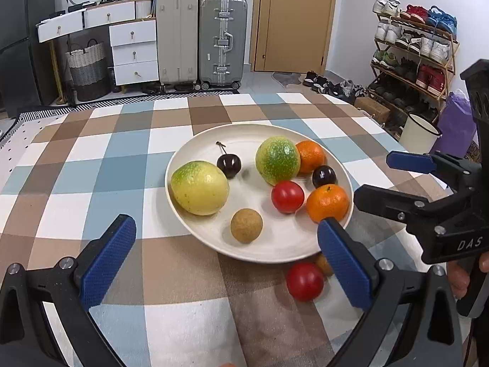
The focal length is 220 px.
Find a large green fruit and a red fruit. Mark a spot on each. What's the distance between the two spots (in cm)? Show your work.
Large green fruit: at (278, 162), depth ≈ 21.0 cm
Red fruit: at (304, 279), depth ≈ 13.1 cm
Offset in the image plane ≈ 8.2 cm
Depth offset = 21.0 − 13.1 = 7.9 cm
Total distance = √(offset in the image plane² + depth offset²) = √(8.2² + 7.9²) = 11.4 cm
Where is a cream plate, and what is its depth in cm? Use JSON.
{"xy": [288, 237], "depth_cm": 18.4}
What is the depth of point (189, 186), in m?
0.176
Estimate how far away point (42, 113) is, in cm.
132.2
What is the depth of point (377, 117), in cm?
119.3
